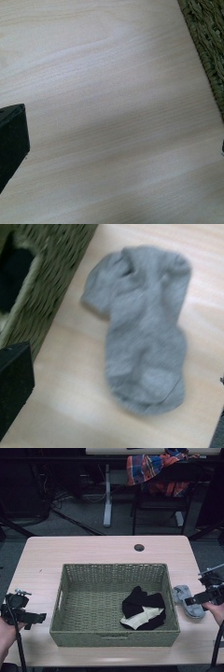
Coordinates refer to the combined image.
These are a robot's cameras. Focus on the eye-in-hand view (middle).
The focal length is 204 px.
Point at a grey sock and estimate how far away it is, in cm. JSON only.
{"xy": [143, 326], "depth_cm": 19.7}
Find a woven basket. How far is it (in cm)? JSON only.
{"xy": [48, 280], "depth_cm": 16.2}
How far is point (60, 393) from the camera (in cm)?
20.0
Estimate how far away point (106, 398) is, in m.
0.196
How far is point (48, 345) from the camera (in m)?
0.205
